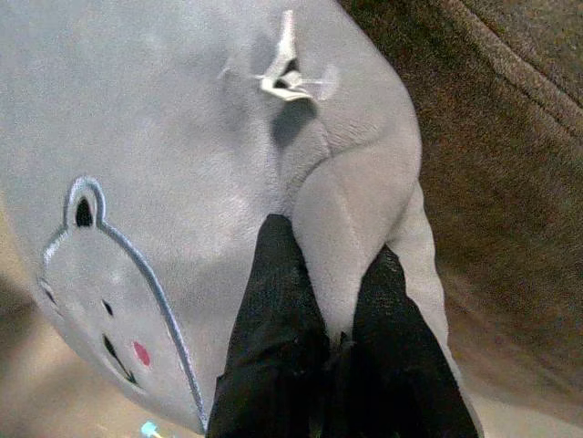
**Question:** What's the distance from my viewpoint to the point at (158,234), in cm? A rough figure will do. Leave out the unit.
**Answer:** 12

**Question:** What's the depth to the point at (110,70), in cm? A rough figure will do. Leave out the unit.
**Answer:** 12

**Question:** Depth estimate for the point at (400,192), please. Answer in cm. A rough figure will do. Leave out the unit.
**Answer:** 9

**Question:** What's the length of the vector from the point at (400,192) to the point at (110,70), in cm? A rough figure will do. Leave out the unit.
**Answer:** 10

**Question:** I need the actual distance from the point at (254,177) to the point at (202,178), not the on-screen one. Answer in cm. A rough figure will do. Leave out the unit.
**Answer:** 2

